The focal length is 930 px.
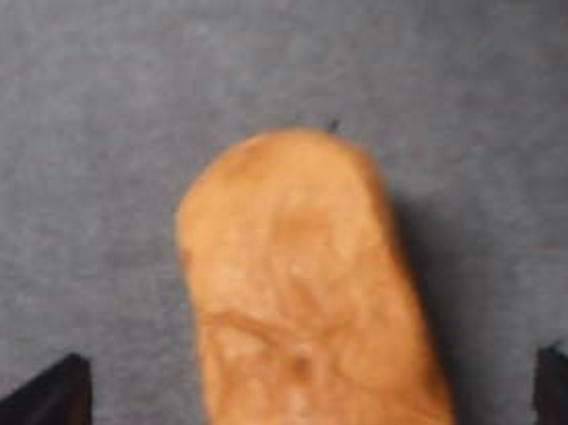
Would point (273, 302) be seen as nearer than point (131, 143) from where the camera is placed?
Yes

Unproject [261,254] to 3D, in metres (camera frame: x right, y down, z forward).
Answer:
(-0.005, 0.009, 0.193)

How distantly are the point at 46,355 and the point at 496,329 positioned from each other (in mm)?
110

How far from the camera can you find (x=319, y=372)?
182 mm

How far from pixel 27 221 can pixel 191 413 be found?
0.212ft

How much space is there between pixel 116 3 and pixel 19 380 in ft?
0.35

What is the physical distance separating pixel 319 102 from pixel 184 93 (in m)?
0.04

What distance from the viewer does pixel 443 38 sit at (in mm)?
259

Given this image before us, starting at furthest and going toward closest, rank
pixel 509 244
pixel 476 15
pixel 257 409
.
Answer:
pixel 476 15 → pixel 509 244 → pixel 257 409

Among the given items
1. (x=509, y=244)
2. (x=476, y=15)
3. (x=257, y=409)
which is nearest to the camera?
(x=257, y=409)

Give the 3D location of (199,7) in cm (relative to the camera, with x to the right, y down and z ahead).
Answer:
(-2.4, -5.9, 26.2)

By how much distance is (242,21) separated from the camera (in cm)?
26.1

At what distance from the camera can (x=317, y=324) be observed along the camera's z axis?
0.609 ft

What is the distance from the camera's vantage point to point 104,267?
0.24 m

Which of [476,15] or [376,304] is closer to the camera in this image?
[376,304]

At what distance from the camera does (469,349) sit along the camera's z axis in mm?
230

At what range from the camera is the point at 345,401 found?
180 mm

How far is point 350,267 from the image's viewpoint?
0.19 meters

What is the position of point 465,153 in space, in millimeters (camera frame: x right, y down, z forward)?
(49, -16, 247)

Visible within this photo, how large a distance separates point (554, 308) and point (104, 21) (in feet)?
0.47

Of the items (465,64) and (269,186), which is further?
(465,64)

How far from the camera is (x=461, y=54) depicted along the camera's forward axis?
25.7 centimetres

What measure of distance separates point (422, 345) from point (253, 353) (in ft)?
0.11
